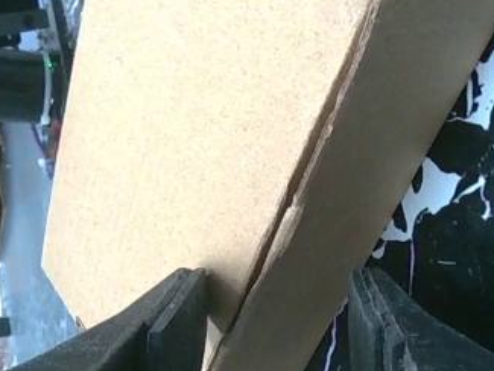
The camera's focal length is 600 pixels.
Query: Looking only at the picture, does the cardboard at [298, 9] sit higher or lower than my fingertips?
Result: Higher.
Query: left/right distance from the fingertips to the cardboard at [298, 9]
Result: Right: 0.006 m.
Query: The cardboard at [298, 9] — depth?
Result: 0.116 m.
